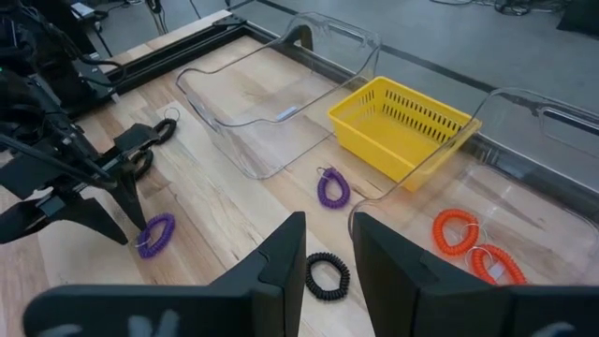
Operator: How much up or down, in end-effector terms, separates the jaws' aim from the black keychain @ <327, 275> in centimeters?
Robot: Down 15.5cm.
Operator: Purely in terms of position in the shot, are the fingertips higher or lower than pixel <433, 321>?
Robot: Higher.
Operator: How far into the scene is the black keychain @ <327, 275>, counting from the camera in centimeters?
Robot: 31.2cm.
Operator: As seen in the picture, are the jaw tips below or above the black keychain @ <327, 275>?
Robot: Above.
